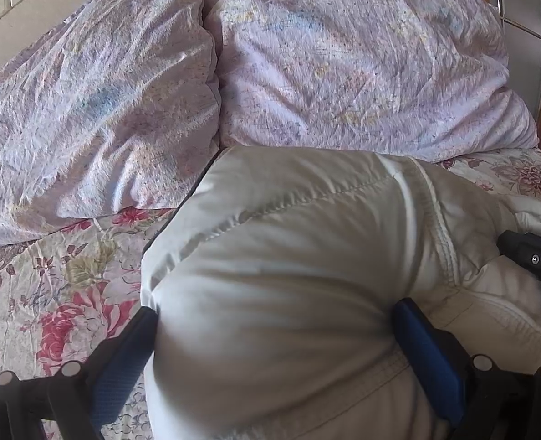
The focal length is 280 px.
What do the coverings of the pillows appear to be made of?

Woven fabric, possibly cotton.

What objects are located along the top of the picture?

Two pillows.

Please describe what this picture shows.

A robotic gripper with blue-padded fingers is pressed against a puffy off-white padded item lying on a floral-patterned bed with two pastel pillows behind it.

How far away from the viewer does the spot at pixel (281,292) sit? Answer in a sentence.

That's 94 millimetres.

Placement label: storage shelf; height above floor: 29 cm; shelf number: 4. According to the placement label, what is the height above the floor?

29 cm.

